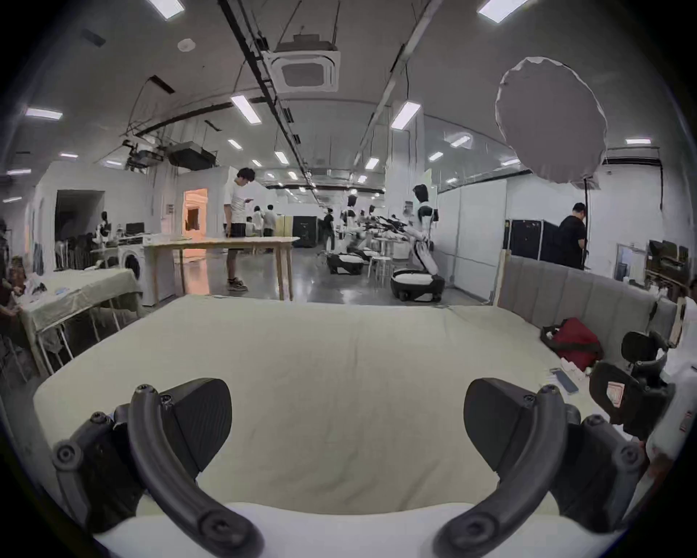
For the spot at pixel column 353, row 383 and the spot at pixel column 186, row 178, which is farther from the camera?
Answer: the spot at pixel column 186, row 178
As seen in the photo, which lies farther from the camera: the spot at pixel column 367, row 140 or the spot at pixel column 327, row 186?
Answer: the spot at pixel column 327, row 186
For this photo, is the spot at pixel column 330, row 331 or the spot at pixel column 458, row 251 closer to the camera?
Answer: the spot at pixel column 330, row 331
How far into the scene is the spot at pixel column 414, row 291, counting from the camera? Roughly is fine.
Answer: 2.5 m
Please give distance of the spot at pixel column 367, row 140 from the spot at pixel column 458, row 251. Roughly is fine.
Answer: 5.3 m
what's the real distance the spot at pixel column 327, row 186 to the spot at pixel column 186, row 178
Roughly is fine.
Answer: 5.4 m
